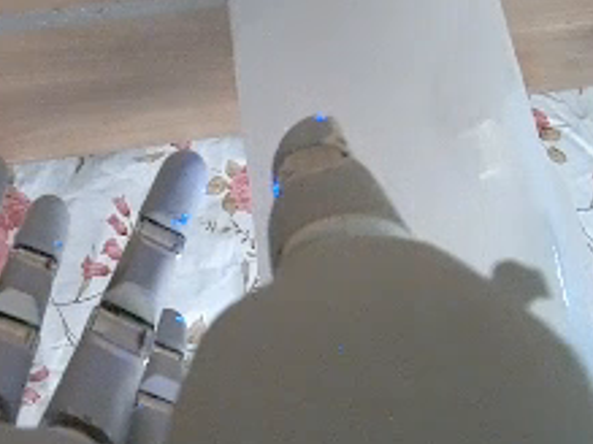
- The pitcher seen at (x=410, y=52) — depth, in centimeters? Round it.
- 32 cm.
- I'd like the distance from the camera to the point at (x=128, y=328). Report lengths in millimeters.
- 131 mm.
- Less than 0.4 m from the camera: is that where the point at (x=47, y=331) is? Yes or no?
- No.
